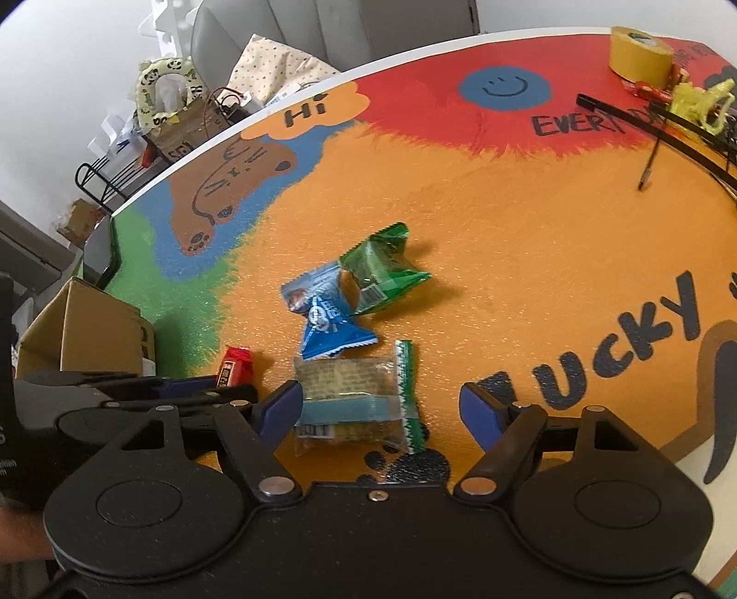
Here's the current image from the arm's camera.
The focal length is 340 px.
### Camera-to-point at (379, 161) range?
27.7 centimetres.

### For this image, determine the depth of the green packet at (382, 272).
19.2 centimetres.

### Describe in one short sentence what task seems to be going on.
A gripper seems to be reaching for small snack packets on a painted table, perhaps to pick them up.

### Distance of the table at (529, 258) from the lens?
20.7 centimetres.

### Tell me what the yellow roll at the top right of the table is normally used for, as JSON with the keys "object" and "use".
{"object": "roll of tape", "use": "sticking or sealing things together"}

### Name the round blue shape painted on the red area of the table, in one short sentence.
It is a painted smiley face.

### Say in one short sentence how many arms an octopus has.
An octopus has eight arms.

